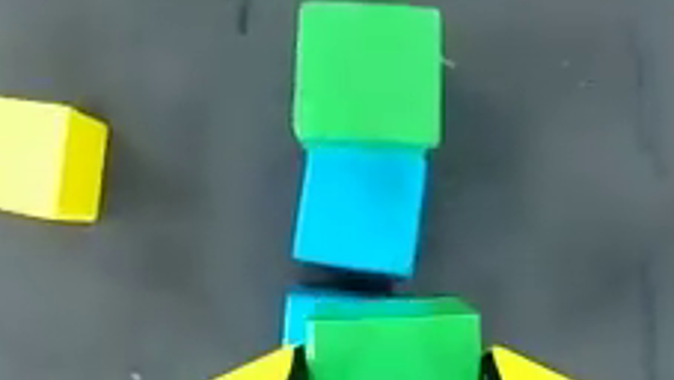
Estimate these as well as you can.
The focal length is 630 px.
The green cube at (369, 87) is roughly 1.2 inches across.
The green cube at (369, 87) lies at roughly 5.1 inches from the camera.
